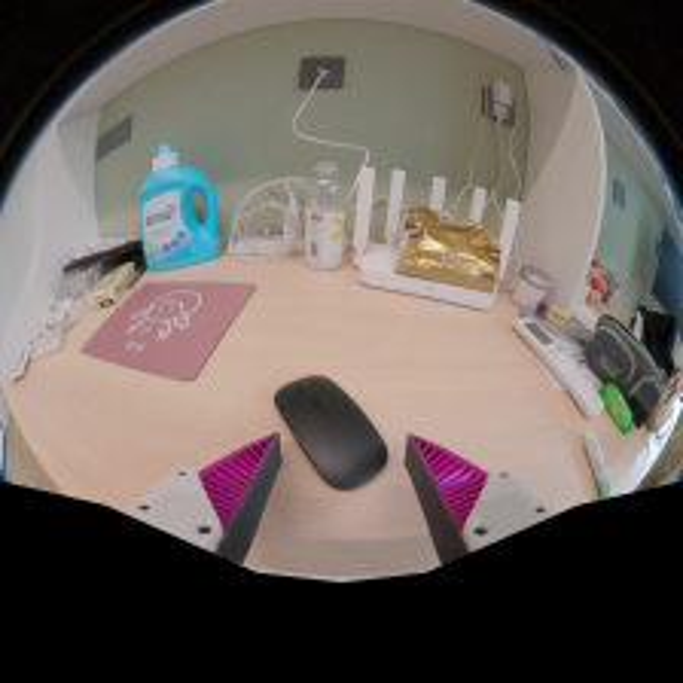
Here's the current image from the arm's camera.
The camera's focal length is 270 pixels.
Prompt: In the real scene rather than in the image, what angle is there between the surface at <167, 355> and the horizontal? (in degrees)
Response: 0°

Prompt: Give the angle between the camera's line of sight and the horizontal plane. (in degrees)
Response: 39°

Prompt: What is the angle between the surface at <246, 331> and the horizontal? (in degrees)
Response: 0°

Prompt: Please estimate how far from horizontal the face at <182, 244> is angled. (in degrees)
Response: 88°

